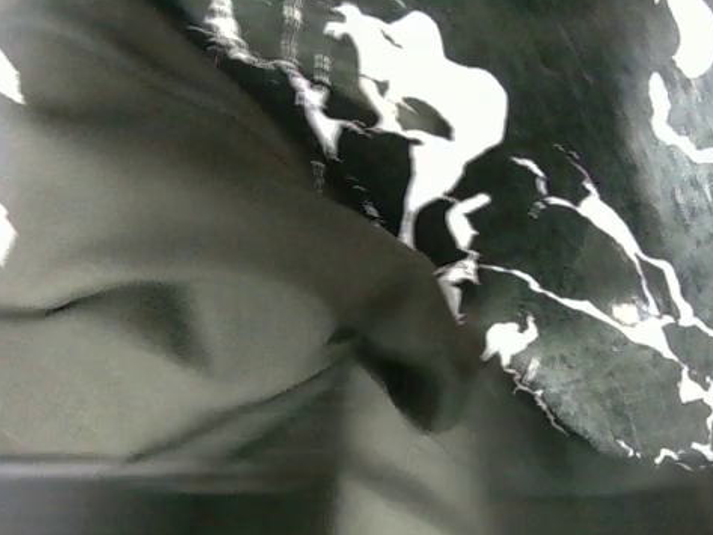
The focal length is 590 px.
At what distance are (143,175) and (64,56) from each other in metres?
0.03

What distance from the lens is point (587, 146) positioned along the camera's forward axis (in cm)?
12.0

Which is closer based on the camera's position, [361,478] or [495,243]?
[495,243]

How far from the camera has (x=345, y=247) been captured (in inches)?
4.97

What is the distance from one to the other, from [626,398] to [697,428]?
0.068 ft

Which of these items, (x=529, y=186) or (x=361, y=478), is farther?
(x=361, y=478)

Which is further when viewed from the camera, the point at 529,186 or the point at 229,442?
the point at 529,186

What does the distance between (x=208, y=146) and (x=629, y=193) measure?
8.9 centimetres

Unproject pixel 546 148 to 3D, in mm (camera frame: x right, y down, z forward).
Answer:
(40, -25, 123)

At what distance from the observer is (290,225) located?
0.408ft

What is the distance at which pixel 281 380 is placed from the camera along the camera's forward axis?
0.462ft

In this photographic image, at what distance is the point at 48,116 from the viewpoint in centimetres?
12.5

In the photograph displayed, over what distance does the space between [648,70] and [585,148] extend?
19mm

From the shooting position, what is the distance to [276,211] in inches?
4.89

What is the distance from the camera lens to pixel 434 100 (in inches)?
4.88

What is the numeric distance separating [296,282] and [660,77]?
0.08m

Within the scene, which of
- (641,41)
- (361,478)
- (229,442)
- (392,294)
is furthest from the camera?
(361,478)

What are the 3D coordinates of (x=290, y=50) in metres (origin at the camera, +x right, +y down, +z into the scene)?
(-0.014, -0.046, 0.127)

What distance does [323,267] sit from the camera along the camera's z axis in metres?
0.13

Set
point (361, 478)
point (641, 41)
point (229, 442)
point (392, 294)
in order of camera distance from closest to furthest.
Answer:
point (229, 442) < point (641, 41) < point (392, 294) < point (361, 478)

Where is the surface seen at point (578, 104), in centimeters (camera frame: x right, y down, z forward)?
(4.5, -3.3, 11.7)

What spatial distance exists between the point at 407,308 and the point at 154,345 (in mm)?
58

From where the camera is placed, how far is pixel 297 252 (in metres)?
0.12
